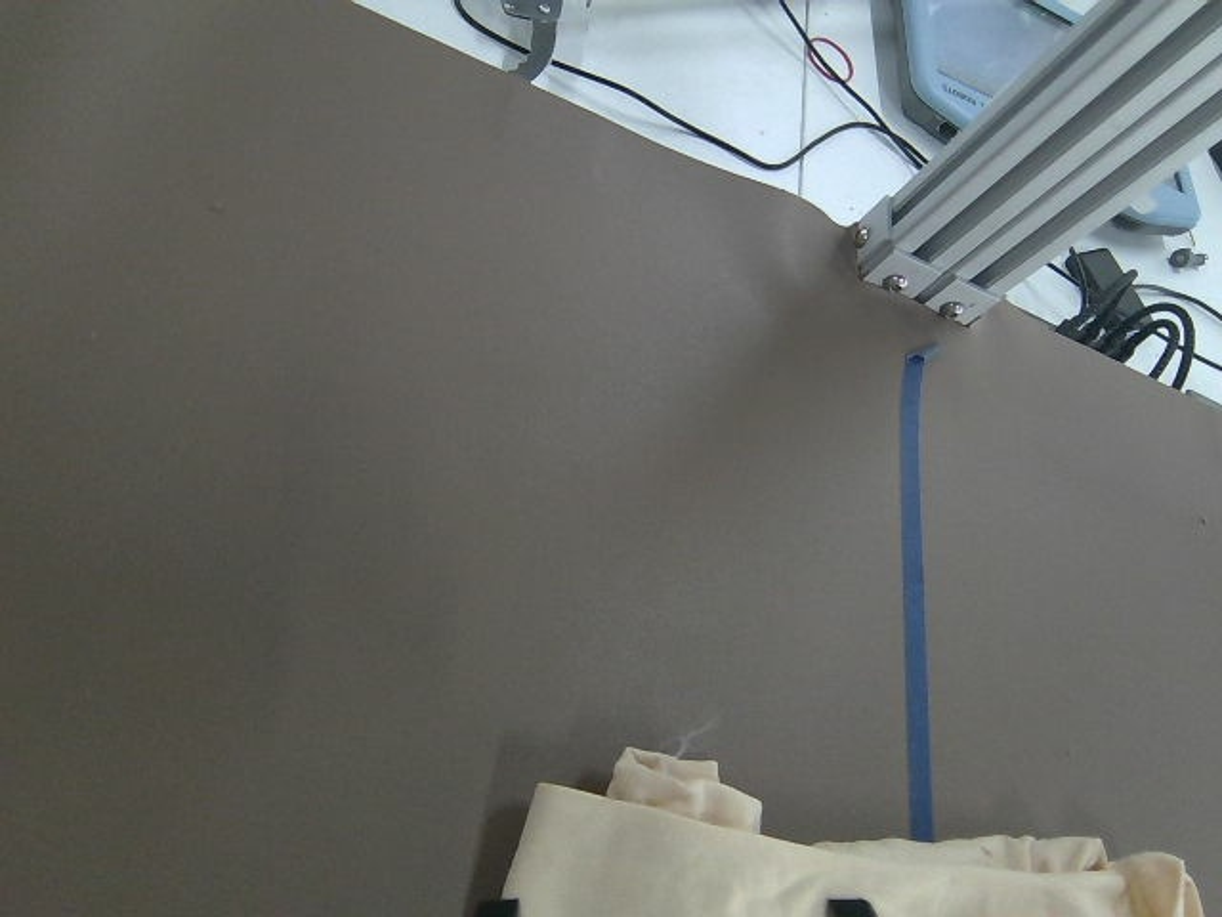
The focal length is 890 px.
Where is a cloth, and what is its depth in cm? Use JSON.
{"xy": [646, 778], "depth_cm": 26.4}
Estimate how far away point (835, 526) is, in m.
0.340
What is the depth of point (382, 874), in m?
0.229
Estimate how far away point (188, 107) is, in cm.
29.5
